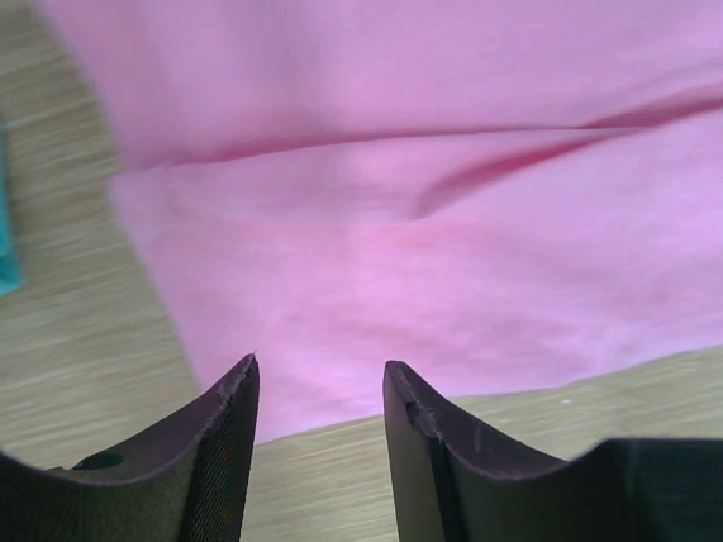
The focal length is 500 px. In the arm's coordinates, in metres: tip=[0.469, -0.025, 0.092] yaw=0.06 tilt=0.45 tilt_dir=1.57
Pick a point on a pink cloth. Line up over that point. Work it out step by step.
Pink cloth: at (481, 193)
Spot straight below the gripper: (320, 275)
Offset right in the image ≈ 0.067 m
Offset up in the image ≈ 0.037 m
Image right, in the arm's axes = (cos(yaw), sin(yaw)) = (cos(0.06), sin(0.06)) = (0.998, 0.060)
Image up, in the arm's axes = (-sin(yaw), cos(yaw)) = (-0.060, 0.998)
Move = offset right × image right + offset up × image up = 0.067 × (0.998, 0.060) + 0.037 × (-0.060, 0.998) = (0.065, 0.041) m
Target = tip + move = (0.469, -0.025) + (0.065, 0.041) = (0.534, 0.016) m
Distance to move = √(0.065² + 0.041²) = 0.077 m
Lined up already (within 0.02 m)? 0.077 ≥ 0.02, so no
